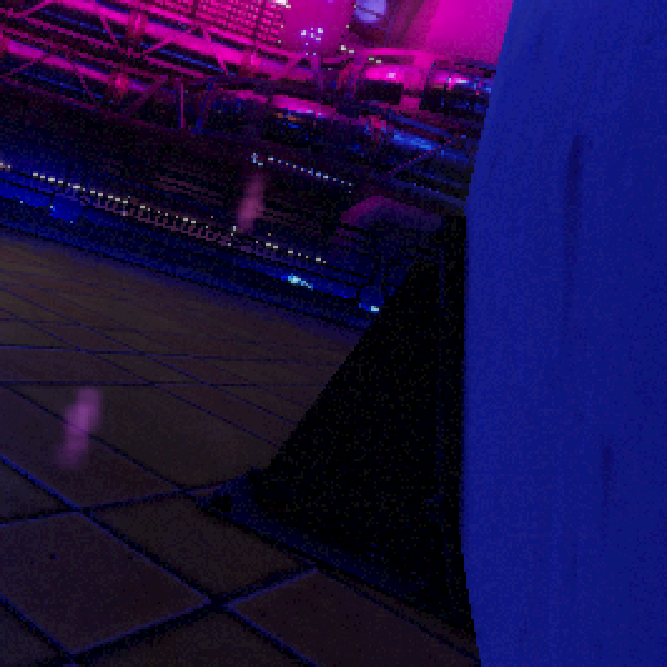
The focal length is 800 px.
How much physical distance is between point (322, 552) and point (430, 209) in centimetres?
3269

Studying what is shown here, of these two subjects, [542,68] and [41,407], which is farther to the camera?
[41,407]

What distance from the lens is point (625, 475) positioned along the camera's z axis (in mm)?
951

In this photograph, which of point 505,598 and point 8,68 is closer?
point 505,598

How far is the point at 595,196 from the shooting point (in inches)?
40.4

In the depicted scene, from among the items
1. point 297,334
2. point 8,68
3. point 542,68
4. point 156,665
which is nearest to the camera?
point 542,68

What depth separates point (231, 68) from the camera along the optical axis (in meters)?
33.2

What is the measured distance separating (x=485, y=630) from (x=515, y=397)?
0.46 metres

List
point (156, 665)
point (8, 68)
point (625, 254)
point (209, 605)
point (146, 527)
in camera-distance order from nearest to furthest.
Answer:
point (625, 254) → point (156, 665) → point (209, 605) → point (146, 527) → point (8, 68)

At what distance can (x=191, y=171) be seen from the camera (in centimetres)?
3660

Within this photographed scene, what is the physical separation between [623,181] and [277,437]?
8.19ft

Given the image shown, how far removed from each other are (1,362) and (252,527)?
4.50 ft

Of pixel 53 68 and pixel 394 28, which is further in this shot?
pixel 394 28

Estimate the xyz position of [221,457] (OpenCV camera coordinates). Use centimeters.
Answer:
(-41, 42, 276)

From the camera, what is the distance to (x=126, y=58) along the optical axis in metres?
33.5

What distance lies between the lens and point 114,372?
343cm

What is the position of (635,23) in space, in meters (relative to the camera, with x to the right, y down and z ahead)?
(0.33, -0.36, 1.00)

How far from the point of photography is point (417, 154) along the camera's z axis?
88.6 feet

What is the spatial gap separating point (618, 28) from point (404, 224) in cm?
3058

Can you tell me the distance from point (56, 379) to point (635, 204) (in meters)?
2.51

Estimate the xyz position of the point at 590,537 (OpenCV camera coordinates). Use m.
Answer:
(0.29, 0.24, 1.05)

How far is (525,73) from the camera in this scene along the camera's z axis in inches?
55.3

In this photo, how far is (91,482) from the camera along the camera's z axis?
6.90 ft
